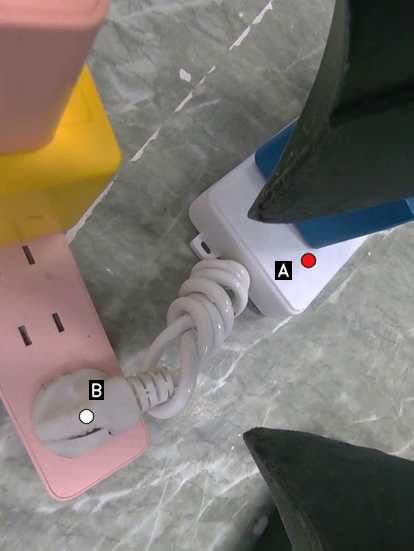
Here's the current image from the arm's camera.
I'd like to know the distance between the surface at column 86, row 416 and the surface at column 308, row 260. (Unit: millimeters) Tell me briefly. About 131 millimeters.
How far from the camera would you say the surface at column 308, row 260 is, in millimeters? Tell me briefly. It's 196 millimeters away.
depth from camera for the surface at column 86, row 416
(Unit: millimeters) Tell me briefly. About 124 millimeters from the camera.
